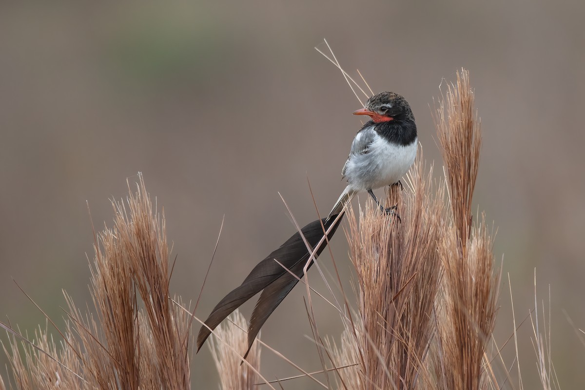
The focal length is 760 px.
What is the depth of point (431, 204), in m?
0.366
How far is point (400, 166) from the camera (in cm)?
44.7
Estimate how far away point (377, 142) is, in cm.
45.3
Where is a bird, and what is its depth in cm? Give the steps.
Pixel: (360, 173)
Opposite edges: (199, 349), (410, 108)
Size in the image = √((410 − 199)² + (349 − 108)²) = 320 px
Real size ≈ 18.7 cm
Depth = focal length × real size / size in the image = 760 × 18.7 / 320 = 44.4 cm
